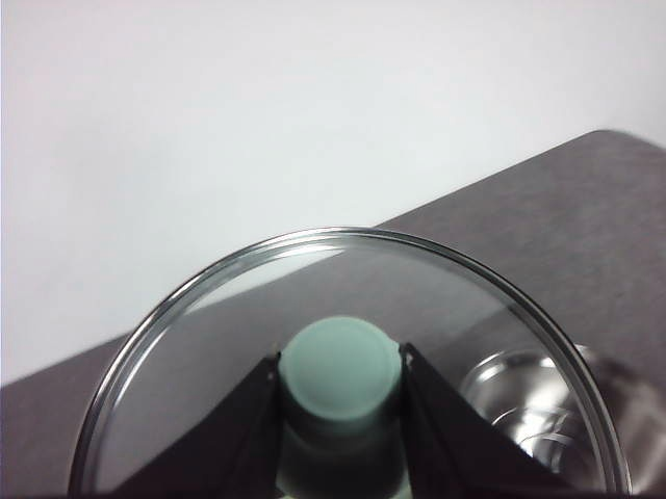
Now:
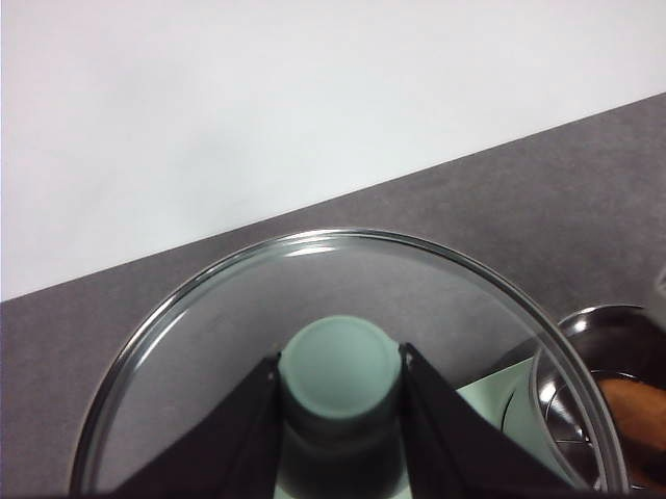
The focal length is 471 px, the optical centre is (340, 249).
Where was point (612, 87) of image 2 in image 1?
[528, 139]
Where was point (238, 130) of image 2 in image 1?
[181, 215]
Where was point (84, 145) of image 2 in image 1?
[32, 245]
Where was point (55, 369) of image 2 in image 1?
[14, 467]
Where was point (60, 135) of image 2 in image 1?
[8, 239]
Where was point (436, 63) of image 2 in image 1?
[360, 137]
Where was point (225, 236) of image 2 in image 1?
hidden
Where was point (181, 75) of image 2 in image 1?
[120, 173]
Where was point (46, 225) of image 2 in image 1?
out of view
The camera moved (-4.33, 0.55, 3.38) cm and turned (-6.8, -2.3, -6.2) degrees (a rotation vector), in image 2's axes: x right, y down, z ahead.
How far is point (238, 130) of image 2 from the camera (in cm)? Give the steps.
Match in image 1: (181, 215)
Lens distortion: small
Corrected for the turn = (181, 215) rotated by (6.8, 2.3, 6.2) degrees = (207, 143)
Disparity in x = 207 - 238 = -31 px
Pixels from centre = 207 - 340 = -133 px
Depth = (focal length × move right - pixels from centre × move ahead) / disparity = (471 × (-4.33) - (-133) × 3.38) / (-31) = (-2039.43 - (-449.54)) / (-31) = -1589.89 / (-31) = 51.3 cm
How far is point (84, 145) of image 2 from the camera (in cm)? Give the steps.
Match in image 1: (32, 245)
Lens distortion: small
Corrected for the turn = (32, 245) rotated by (6.8, 2.3, 6.2) degrees = (60, 158)
Disparity in x = 60 - 84 = -24 px
Pixels from centre = 60 - 340 = -280 px
Depth = (focal length × move right - pixels from centre × move ahead) / disparity = (471 × (-4.33) - (-280) × 3.38) / (-24) = (-2039.43 - (-946.4)) / (-24) = -1093.03 / (-24) = 45.5 cm
